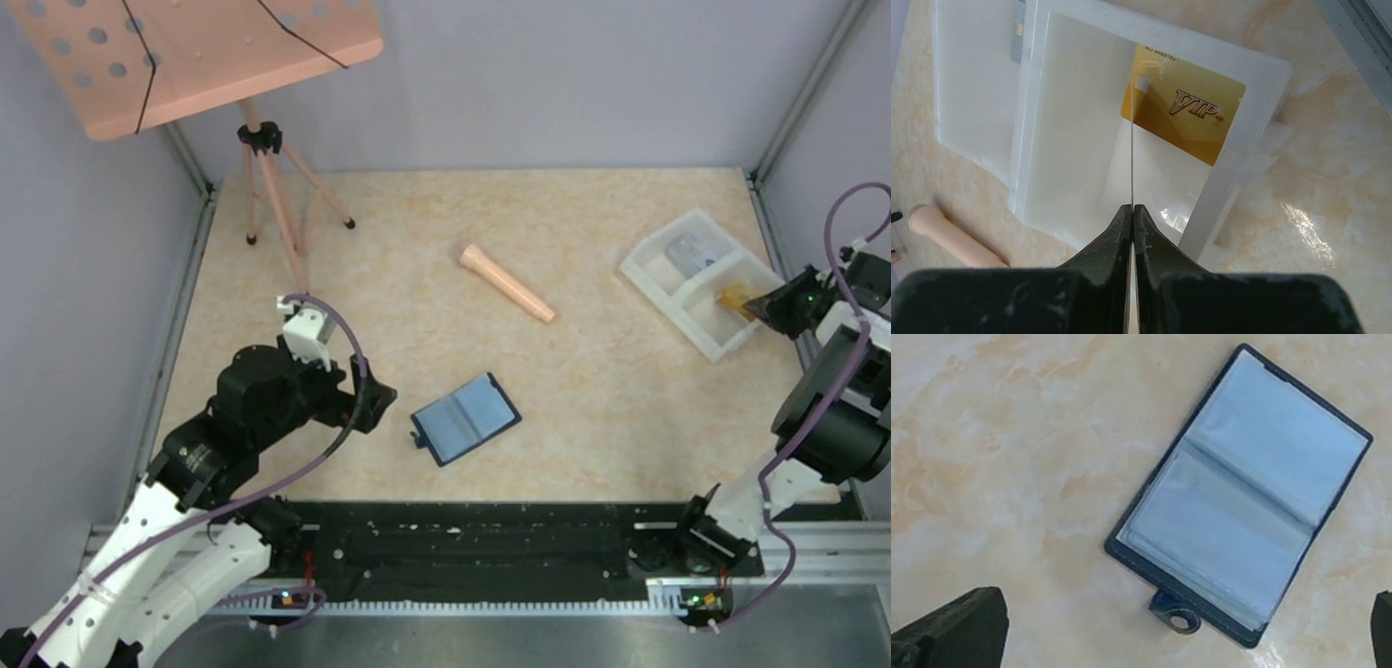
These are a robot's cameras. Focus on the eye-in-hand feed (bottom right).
Judging by the image, how wide do you think the card holder located at (1238, 516) is? 0.101 metres
How long is the card holder located at (1238, 516) please? 0.164 metres
